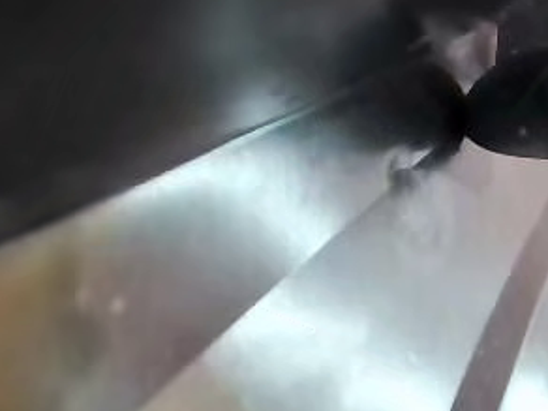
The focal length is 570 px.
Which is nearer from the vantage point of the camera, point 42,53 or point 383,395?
point 42,53

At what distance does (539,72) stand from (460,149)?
27mm

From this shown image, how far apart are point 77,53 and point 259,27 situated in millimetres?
24

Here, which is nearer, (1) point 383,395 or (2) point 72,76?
(2) point 72,76

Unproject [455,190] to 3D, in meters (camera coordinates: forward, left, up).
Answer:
(0.111, -0.035, 0.003)

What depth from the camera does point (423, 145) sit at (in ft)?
0.345

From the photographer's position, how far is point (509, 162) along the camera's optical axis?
0.120 metres

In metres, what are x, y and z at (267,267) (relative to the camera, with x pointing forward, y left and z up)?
(0.084, 0.001, -0.009)

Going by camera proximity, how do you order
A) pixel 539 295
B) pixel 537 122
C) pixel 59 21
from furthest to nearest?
pixel 539 295, pixel 537 122, pixel 59 21

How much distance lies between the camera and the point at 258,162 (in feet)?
0.268

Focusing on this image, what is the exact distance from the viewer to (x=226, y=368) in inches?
3.04

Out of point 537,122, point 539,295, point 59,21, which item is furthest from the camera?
point 539,295

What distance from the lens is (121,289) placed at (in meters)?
0.069

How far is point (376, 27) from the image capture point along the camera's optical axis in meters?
0.084

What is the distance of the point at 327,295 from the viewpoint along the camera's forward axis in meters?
0.091

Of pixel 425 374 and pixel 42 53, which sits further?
pixel 425 374

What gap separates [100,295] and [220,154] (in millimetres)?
25

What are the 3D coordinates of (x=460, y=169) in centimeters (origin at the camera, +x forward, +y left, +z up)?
(11.2, -3.7, 0.7)

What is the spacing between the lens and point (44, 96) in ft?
0.203

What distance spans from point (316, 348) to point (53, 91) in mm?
52

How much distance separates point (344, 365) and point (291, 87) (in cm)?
4.3

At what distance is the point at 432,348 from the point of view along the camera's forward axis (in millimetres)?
104
